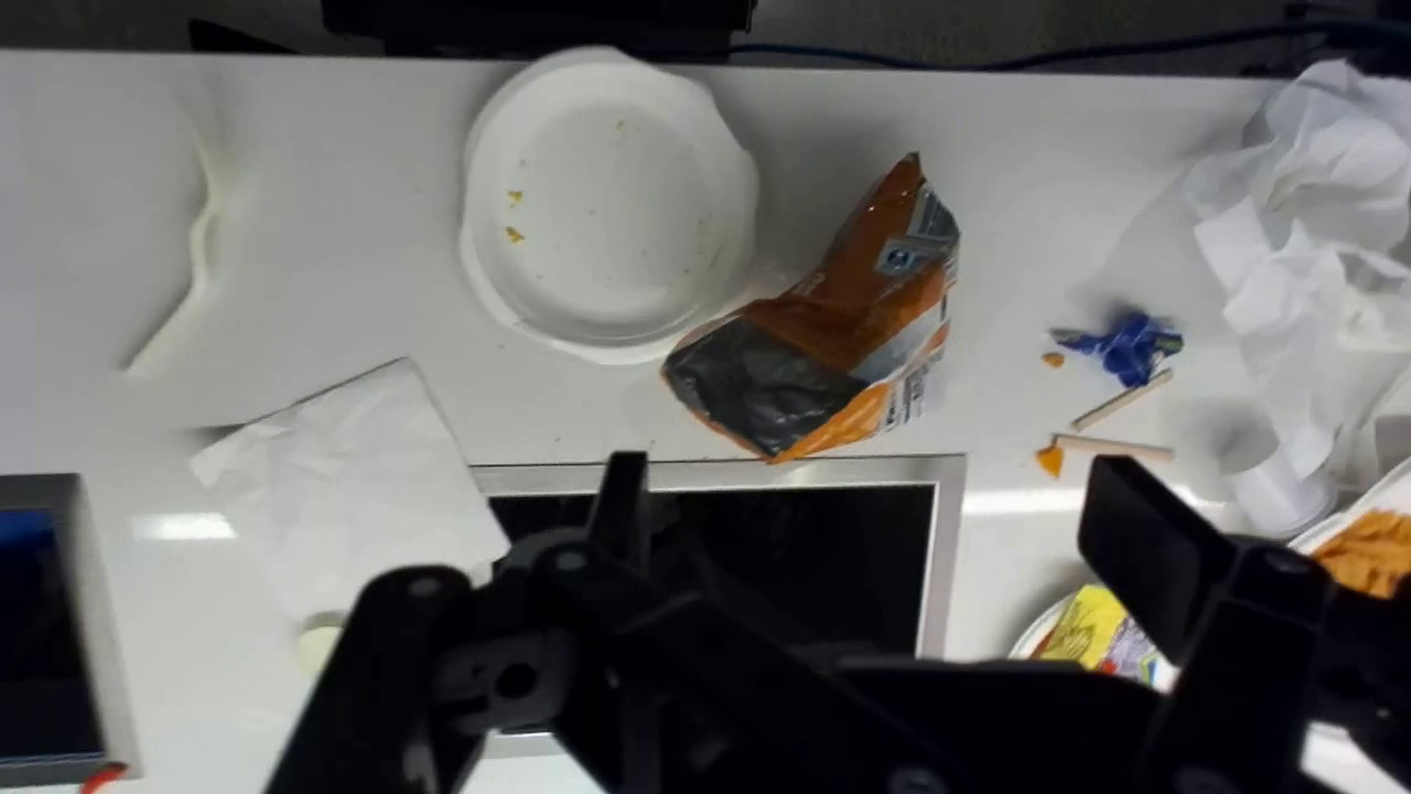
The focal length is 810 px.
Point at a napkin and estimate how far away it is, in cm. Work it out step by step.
Position in the image: (354, 480)
Endpoints: (254, 562), (460, 451)
Size in the image = √((460 − 254)² + (562 − 451)²) = 234 px
Actual size ≈ 12.6 cm
Depth = focal length × actual size ÷ size in the image = 810 × 12.6 ÷ 234 = 43.6 cm
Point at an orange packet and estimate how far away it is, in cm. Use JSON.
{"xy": [850, 330], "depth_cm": 30.8}
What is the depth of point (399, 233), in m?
0.396
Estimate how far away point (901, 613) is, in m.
0.497
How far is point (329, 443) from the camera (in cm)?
42.0
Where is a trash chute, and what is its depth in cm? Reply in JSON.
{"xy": [944, 551], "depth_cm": 48.1}
